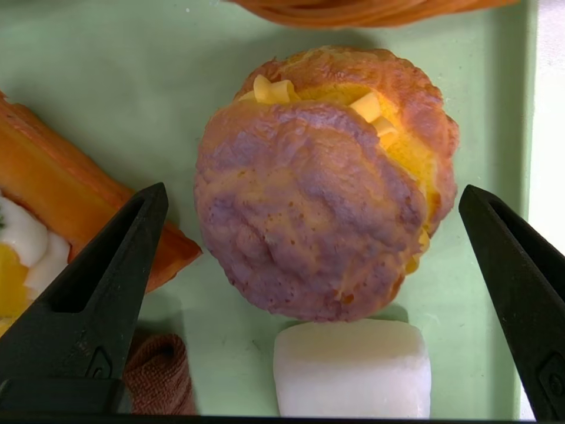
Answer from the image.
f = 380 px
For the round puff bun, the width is 2.5 in.
